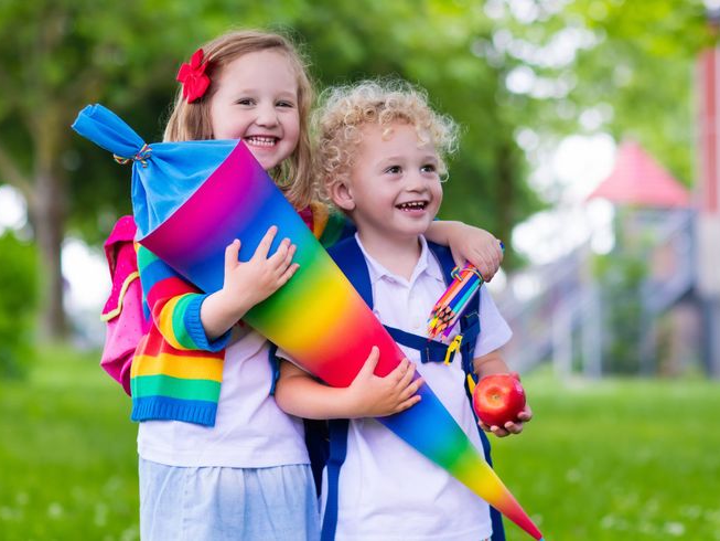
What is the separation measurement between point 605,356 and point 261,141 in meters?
18.5

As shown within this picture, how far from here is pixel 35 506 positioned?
579 centimetres

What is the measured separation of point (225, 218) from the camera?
263 cm

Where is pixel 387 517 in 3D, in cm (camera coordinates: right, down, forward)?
(6, 53, 270)

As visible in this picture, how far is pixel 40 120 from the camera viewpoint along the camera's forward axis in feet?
75.0

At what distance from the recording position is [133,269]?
9.45 feet

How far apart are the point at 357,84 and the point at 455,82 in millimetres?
21712

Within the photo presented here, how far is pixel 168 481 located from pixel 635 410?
913 cm

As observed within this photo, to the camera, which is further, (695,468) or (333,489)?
(695,468)

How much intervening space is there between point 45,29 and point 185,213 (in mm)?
20695

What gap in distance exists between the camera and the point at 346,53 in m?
21.7

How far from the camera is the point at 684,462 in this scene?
7356 millimetres

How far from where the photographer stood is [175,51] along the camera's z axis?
830 inches

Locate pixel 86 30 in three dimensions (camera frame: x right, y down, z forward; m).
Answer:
(-4.41, -3.87, 20.50)

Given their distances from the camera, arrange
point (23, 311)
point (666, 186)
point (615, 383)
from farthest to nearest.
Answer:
point (666, 186) → point (615, 383) → point (23, 311)

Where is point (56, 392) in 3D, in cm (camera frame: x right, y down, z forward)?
(-291, 117, 1221)

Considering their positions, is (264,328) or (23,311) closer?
(264,328)

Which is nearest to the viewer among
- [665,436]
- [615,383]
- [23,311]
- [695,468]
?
[695,468]

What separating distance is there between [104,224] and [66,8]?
8233 millimetres

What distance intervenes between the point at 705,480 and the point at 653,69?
22023 millimetres

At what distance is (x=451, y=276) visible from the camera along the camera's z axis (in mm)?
2922

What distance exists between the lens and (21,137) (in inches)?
1032

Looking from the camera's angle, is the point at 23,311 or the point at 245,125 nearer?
the point at 245,125
